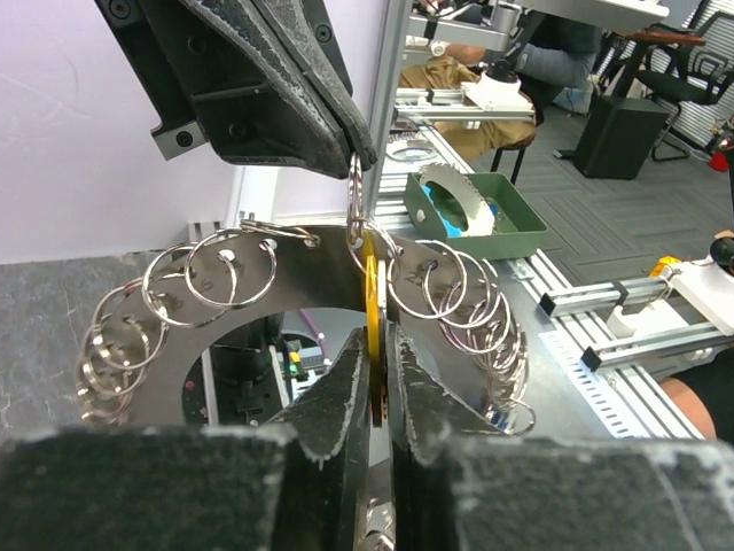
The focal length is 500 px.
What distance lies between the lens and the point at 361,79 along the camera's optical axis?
0.741m

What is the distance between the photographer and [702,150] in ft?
12.078

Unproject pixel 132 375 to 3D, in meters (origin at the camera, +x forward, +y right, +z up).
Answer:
(0.145, -0.067, -0.029)

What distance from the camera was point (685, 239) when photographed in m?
2.659

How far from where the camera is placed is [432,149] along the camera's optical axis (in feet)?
3.722

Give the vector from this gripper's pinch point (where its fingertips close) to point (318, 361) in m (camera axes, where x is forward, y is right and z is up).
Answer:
(0.482, -0.065, -0.089)

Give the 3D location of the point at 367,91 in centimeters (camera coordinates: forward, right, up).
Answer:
(75.4, 0.1, 28.0)

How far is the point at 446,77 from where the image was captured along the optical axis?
1480 millimetres

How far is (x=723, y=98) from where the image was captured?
3.487 meters

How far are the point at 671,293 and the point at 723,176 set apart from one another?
3.386 m

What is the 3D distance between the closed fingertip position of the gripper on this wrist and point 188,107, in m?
0.117

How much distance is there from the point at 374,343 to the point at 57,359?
0.589 m

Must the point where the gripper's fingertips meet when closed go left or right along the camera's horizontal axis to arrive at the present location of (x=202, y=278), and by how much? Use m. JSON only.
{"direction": "left", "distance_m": 0.050}

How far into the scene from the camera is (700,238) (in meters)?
2.682

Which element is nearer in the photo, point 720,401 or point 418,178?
point 720,401

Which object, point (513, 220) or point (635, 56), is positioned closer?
point (513, 220)

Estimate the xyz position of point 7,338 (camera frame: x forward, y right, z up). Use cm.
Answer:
(59.9, -42.6, -7.4)

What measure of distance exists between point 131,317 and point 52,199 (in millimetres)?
686

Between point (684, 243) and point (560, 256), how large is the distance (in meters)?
0.837

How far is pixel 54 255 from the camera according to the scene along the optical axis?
755mm

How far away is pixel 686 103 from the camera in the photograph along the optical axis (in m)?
3.705

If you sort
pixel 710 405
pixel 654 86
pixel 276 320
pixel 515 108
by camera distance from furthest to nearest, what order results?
pixel 654 86 > pixel 515 108 > pixel 710 405 > pixel 276 320

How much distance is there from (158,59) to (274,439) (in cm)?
18.5

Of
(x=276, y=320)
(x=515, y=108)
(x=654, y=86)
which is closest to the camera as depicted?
(x=276, y=320)

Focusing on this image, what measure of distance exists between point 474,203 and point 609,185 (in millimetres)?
2565

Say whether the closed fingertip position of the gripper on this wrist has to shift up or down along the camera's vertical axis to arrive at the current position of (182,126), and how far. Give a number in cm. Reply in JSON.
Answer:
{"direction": "up", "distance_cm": 7.5}
